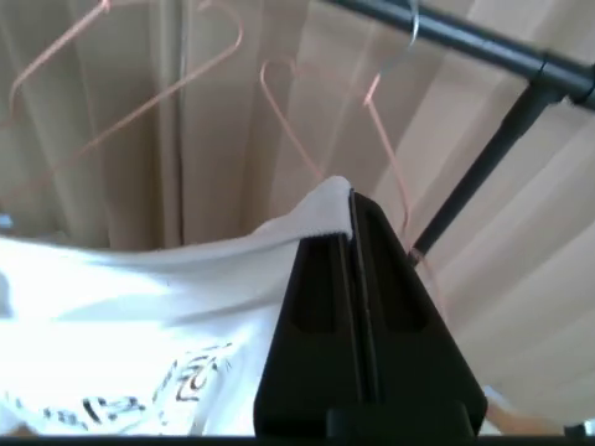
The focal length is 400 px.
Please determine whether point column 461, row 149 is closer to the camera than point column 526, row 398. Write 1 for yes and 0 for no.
1

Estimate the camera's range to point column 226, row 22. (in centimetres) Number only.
65.8

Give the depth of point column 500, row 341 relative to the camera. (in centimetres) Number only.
117.2

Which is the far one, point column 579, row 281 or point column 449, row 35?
point column 579, row 281

